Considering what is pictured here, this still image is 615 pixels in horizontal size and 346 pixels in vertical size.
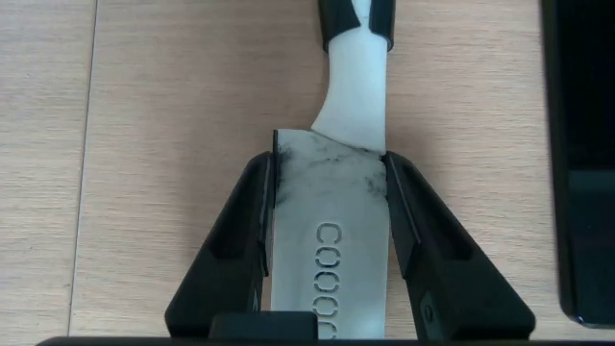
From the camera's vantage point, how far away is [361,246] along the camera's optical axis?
0.120 metres

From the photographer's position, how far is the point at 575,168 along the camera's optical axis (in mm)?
128

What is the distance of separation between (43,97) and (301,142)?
114 mm

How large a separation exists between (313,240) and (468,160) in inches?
2.84

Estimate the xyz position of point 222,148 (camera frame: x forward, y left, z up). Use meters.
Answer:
(0.131, 0.035, 0.009)

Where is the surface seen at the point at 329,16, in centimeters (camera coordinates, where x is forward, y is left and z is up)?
(13.0, -0.9, 6.5)

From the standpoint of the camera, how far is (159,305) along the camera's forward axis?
128 mm

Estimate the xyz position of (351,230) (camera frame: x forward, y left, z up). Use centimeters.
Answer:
(12.1, -1.7, -2.3)

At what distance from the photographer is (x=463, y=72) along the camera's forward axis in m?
0.132

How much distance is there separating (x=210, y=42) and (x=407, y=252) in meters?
0.115

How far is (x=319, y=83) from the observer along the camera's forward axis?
133 millimetres

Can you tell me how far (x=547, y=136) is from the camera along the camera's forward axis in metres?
0.131

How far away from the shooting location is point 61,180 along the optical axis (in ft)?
0.431

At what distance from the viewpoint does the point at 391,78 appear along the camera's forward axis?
0.133 metres

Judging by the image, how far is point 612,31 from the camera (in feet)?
0.435

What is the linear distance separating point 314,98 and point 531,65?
0.311ft

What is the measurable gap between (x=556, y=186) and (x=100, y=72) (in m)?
0.200

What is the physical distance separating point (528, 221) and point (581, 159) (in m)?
0.034
